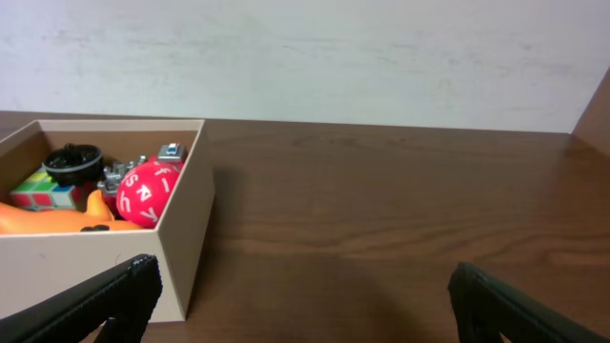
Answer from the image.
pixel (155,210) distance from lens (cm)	27.2
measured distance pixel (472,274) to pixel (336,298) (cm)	21.3
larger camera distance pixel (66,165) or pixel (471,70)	pixel (471,70)
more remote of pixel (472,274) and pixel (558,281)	pixel (558,281)
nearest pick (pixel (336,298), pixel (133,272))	pixel (133,272)
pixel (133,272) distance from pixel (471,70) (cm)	62.3
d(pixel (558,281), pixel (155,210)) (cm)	39.0
